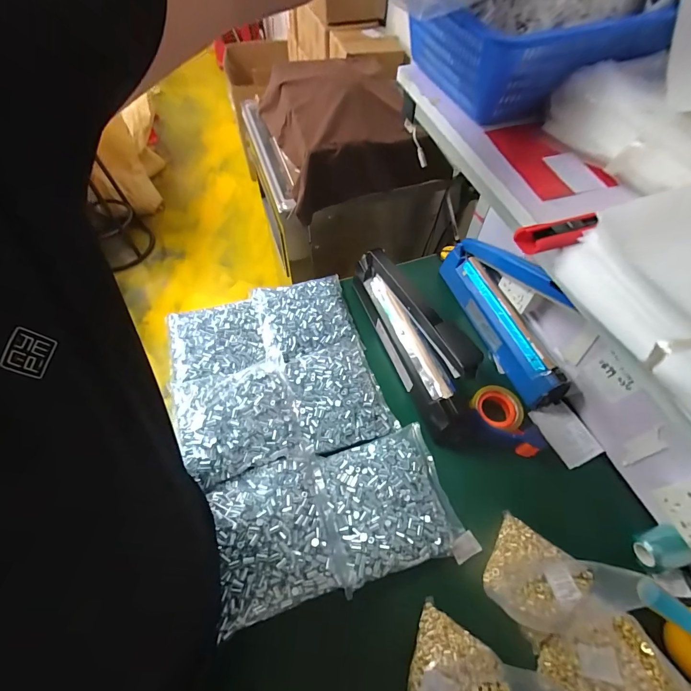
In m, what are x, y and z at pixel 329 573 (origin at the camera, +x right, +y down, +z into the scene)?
(-0.024, 0.345, 0.549)

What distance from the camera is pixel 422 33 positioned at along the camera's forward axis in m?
0.454

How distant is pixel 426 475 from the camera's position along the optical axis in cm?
65.4

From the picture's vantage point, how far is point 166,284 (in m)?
1.813

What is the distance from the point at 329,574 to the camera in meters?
0.549

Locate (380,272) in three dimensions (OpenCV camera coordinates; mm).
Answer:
(73, -154, 769)

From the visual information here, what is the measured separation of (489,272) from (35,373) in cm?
79.4

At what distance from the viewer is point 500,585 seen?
1.732ft

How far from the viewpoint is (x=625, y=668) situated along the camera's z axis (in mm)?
474

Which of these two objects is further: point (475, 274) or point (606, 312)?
point (475, 274)

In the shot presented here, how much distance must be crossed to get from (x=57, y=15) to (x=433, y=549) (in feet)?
2.446

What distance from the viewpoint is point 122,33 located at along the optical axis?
9.93 inches

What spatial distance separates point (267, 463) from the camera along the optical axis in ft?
2.059

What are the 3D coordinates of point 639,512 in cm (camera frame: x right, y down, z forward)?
(51.1, 29.0, 63.1)

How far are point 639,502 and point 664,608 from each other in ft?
0.602

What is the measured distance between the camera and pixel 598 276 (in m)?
0.325

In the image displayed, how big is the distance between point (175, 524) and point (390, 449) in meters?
0.395

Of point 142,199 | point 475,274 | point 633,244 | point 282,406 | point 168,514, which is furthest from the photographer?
point 142,199

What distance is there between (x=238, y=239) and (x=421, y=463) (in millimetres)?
1801

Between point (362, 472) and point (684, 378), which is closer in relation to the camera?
point (684, 378)

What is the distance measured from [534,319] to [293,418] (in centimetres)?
53.1

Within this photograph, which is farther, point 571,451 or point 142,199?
point 142,199

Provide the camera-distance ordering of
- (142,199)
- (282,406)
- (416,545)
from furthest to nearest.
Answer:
(142,199) → (282,406) → (416,545)
